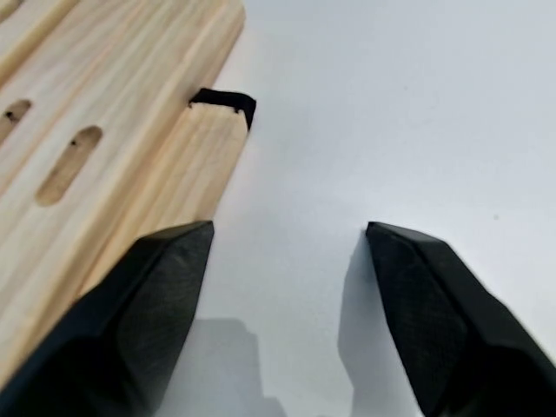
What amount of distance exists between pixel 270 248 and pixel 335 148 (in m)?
0.053

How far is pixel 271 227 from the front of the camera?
0.342 feet

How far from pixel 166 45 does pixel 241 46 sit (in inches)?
1.84

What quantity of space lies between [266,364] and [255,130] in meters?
0.097

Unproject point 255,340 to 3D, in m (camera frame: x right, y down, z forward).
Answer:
(-0.009, 0.040, 0.088)

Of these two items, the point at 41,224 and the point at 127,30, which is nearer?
the point at 41,224

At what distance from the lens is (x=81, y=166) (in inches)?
3.53

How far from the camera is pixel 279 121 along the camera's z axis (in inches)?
4.91

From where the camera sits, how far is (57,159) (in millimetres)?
91

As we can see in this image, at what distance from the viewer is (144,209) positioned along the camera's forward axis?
0.094 meters

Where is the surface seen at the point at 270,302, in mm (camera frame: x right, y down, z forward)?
(-4, 29, 93)

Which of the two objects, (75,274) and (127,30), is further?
(127,30)

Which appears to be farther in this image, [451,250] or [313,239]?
[313,239]

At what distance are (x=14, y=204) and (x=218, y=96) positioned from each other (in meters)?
0.082

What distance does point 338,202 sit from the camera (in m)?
0.107

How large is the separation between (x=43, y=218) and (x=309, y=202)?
0.089 metres

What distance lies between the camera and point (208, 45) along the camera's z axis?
0.119 m

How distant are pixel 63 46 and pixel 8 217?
0.083 metres

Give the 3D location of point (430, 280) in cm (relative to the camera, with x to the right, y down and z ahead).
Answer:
(3.4, 1.4, 6.0)

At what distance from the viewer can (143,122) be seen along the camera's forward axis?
96 mm

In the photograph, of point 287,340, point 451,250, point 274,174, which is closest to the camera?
point 451,250

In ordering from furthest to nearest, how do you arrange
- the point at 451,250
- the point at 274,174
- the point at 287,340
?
the point at 274,174 → the point at 287,340 → the point at 451,250

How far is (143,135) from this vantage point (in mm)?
95
